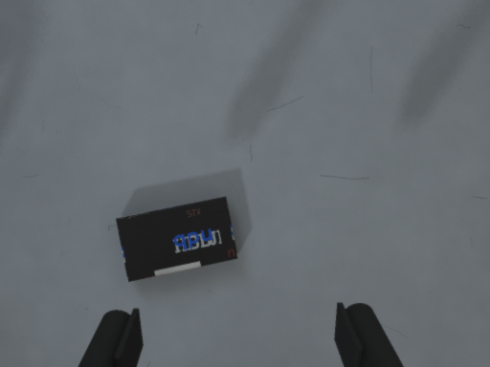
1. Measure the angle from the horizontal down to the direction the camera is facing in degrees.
85 deg
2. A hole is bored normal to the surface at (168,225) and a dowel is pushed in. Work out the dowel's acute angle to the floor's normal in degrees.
0 deg
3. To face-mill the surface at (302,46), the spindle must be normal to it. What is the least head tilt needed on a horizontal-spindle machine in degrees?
90 deg
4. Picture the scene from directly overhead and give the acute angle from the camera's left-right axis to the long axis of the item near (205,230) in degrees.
11 deg
